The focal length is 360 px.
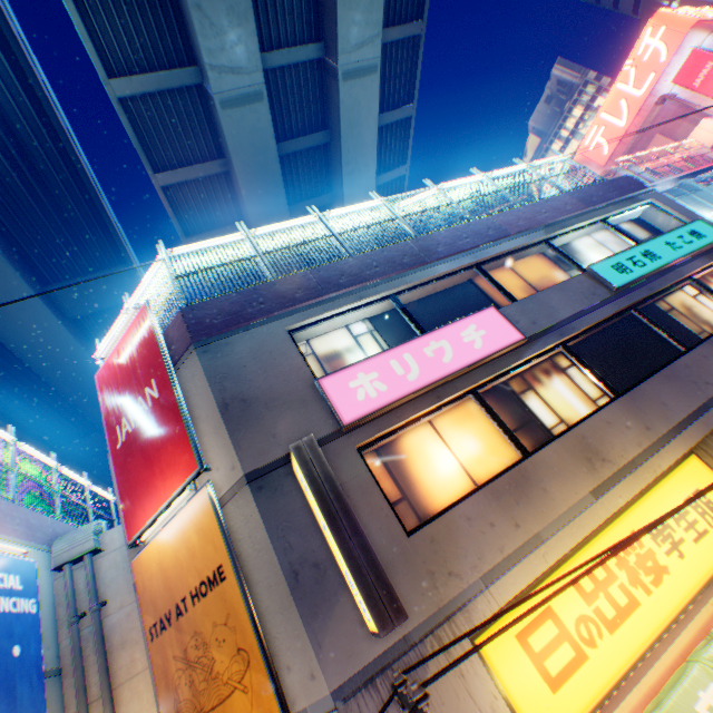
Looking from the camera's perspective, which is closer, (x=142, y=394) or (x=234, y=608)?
(x=234, y=608)

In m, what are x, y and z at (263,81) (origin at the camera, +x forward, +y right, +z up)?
(14.16, -3.70, 10.91)

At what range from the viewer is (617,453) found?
6523mm

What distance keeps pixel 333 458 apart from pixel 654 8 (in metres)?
114

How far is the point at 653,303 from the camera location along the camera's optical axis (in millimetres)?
10148

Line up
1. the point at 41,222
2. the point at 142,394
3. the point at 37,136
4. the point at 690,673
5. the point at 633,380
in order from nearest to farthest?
the point at 690,673 → the point at 142,394 → the point at 633,380 → the point at 37,136 → the point at 41,222

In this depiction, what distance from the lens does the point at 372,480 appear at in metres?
5.86

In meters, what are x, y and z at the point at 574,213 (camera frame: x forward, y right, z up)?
(11.39, 6.96, 4.57)

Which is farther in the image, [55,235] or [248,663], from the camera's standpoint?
[55,235]

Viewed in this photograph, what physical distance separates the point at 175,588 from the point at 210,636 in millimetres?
1076

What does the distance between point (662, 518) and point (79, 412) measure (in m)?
32.0

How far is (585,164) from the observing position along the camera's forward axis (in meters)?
44.2

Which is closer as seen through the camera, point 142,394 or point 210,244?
point 142,394

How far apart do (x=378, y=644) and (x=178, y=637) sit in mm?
3353

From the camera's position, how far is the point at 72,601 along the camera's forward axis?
921cm

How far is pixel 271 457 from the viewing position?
19.5 ft

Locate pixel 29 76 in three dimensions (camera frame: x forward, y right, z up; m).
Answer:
(12.78, -11.72, 10.05)

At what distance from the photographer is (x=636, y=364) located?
8.73 meters

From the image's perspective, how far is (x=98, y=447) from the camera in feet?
95.0

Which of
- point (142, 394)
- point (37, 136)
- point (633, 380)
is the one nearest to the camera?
point (142, 394)

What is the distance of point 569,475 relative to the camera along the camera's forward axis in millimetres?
6207

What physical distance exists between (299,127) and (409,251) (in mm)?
12493

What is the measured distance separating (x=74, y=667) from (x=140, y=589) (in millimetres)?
5125
